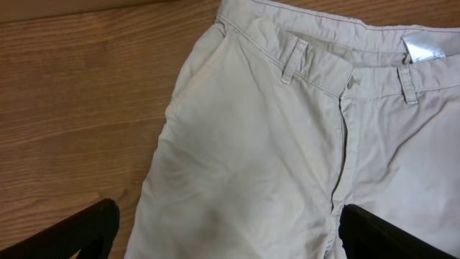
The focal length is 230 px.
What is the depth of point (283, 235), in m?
0.315
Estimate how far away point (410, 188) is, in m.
0.317
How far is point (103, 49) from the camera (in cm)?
33.2
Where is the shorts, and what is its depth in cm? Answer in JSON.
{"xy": [312, 126], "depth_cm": 32.3}
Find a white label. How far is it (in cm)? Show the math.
Location: (424, 50)
Edges: (421, 31), (426, 60)
Span in pixels = √((426 - 421)² + (60 - 31)²) = 29 px
Real span ≈ 4.2 cm
Distance = focal length · real span / span in pixels = 230 · 4.2 / 29 = 33.3 cm
